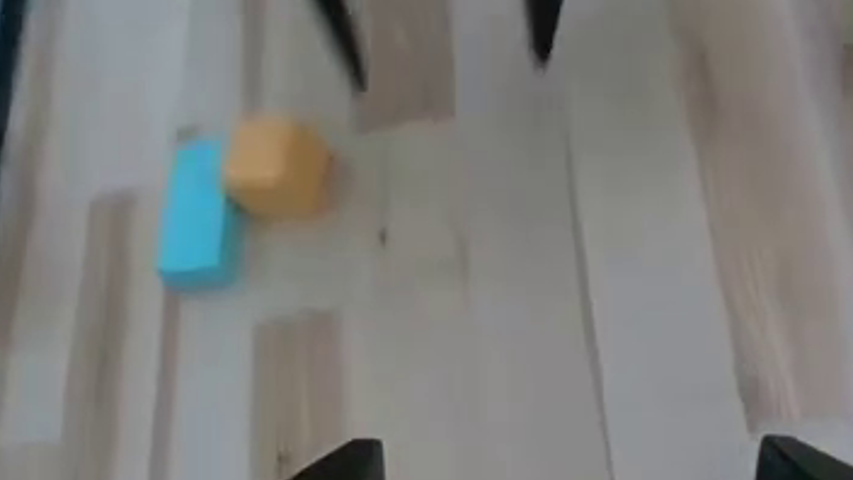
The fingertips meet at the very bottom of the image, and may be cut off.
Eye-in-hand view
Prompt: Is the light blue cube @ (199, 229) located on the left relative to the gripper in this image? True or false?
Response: True.

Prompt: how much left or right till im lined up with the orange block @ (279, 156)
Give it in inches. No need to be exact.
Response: From here, 4 inches to the left.

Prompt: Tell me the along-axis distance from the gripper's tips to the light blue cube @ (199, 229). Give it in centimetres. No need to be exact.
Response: About 21 centimetres, forward only.

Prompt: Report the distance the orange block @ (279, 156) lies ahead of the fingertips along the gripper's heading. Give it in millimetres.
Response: 206 millimetres more.

